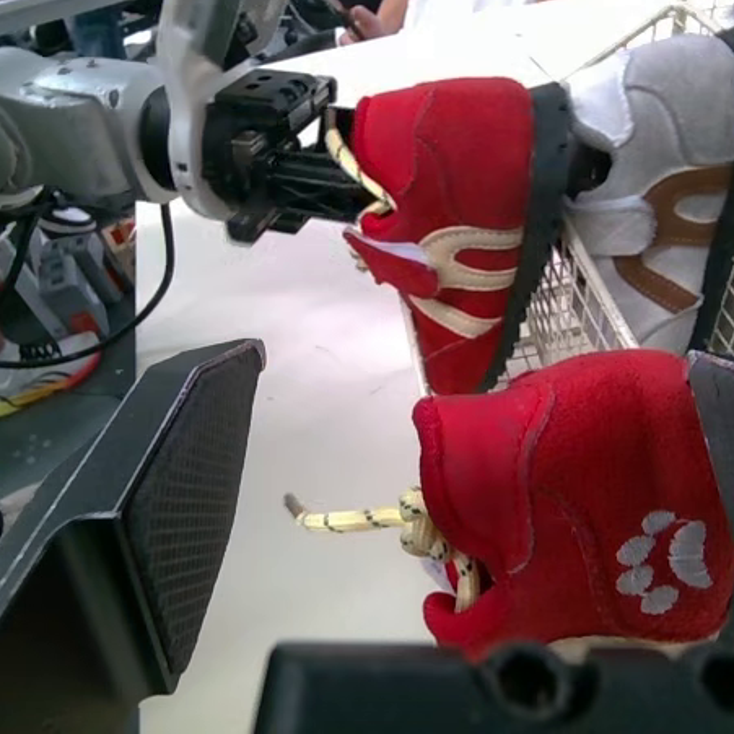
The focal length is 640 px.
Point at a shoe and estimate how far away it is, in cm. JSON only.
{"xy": [463, 157], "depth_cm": 20.6}
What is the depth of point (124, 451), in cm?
6.5
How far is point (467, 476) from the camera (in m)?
0.12
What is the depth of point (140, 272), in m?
0.46
